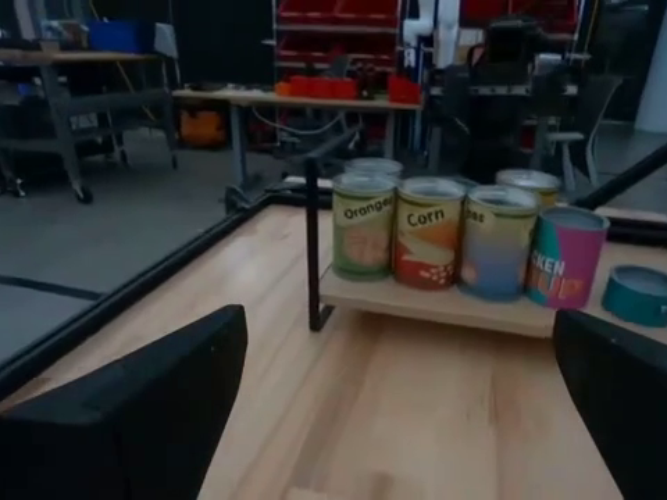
Who's closer to the camera, the point at (298, 47) or the point at (588, 413)? point at (588, 413)
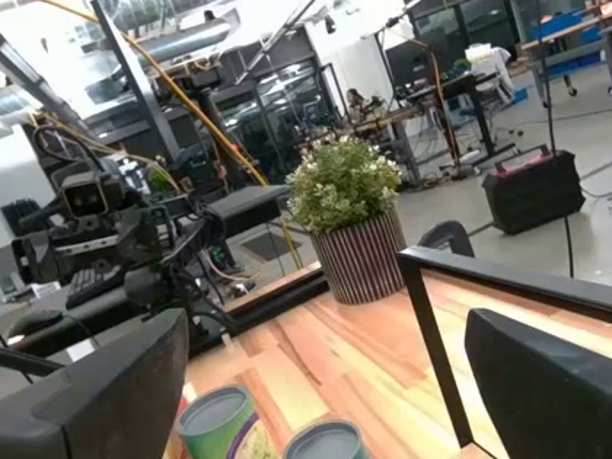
Who's closer to the camera, the point at (603, 163) or the point at (321, 220)? point at (321, 220)
